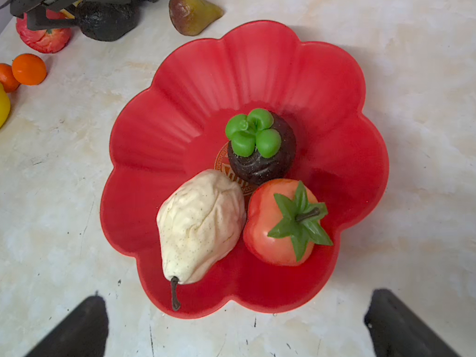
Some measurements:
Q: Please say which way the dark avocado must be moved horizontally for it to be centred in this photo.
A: right
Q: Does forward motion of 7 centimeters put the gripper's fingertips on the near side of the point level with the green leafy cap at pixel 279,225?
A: Yep
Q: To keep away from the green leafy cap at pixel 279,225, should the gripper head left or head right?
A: left
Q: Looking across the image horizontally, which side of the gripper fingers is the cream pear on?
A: left
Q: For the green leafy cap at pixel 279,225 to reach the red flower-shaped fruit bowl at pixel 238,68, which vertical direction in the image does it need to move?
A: up
